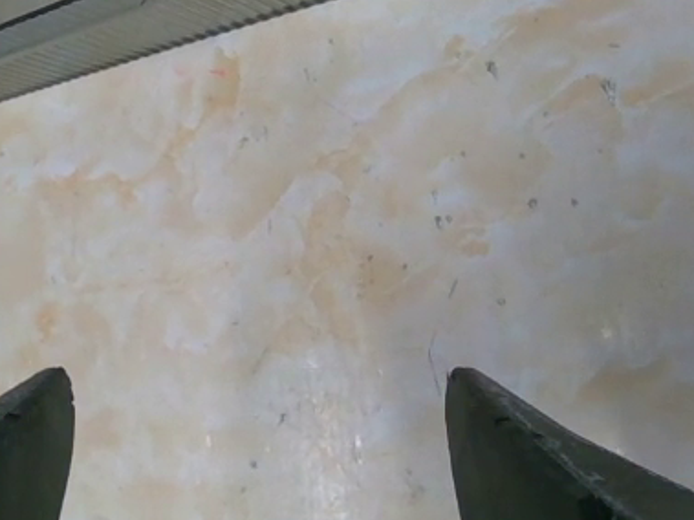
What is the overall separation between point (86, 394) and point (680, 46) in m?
0.213

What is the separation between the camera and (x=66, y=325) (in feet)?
0.926

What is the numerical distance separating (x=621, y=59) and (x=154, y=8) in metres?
0.124

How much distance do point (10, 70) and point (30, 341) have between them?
0.100m

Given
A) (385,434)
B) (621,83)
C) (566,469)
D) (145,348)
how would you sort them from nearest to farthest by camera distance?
(566,469), (621,83), (385,434), (145,348)

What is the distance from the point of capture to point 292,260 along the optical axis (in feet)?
0.775

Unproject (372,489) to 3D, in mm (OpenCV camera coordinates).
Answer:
(7, 63, 219)

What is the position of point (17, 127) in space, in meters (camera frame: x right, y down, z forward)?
(-0.130, -0.052, 0.302)

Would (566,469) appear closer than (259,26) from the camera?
Yes

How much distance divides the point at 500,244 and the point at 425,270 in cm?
2.1

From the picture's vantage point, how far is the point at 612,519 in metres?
0.083

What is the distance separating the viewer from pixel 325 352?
22.9 centimetres

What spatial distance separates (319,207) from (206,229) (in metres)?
0.043

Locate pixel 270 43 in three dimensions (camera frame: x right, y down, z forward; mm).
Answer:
(-24, -67, 245)

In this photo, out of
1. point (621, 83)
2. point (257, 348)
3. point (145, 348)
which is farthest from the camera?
point (145, 348)

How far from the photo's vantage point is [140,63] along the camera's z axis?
0.272m

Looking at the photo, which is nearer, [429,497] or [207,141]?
[429,497]

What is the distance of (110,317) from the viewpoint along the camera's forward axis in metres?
0.271

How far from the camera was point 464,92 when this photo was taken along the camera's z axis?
213 mm

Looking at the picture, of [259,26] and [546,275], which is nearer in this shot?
[546,275]

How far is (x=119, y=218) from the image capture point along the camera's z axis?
272 millimetres

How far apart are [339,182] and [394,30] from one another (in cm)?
4.5

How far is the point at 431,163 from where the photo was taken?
8.52 inches
